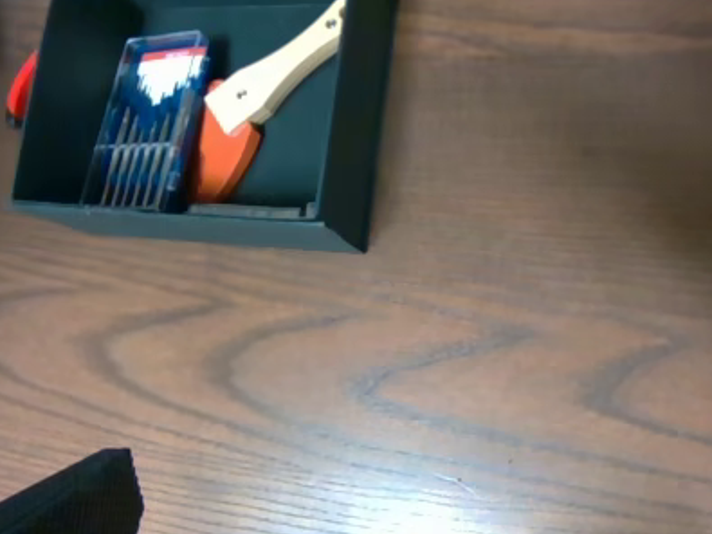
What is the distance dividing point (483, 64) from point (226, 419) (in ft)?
0.926

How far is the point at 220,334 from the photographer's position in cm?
39.0

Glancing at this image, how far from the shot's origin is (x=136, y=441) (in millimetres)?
391

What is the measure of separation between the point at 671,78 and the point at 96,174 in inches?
14.81

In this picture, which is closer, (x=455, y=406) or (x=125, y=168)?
(x=455, y=406)

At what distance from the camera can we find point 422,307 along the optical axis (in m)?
0.356

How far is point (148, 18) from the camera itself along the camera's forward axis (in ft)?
1.485

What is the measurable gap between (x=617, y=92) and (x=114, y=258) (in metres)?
0.352

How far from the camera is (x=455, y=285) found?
35.3 centimetres

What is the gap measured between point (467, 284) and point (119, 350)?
23.8 cm

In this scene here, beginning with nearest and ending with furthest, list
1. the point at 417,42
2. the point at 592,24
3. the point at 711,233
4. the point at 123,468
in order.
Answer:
1. the point at 123,468
2. the point at 711,233
3. the point at 592,24
4. the point at 417,42

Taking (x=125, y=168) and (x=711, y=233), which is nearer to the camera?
(x=711, y=233)

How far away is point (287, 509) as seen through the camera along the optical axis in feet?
1.162

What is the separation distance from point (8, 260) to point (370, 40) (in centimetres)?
30.7

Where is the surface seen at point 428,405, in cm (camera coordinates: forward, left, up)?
(34.3, -4.3, -8.2)

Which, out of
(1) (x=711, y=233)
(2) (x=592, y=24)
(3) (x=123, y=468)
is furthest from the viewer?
(2) (x=592, y=24)

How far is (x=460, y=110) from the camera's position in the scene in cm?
37.6

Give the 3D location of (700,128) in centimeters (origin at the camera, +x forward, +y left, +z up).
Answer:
(33.1, -20.6, 8.3)

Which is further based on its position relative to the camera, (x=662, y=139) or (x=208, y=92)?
(x=208, y=92)

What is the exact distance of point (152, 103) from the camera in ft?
1.370

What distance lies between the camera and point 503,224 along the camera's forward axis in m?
0.352

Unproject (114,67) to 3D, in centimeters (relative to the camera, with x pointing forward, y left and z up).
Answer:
(43.0, 16.7, 13.9)

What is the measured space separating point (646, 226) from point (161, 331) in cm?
31.5
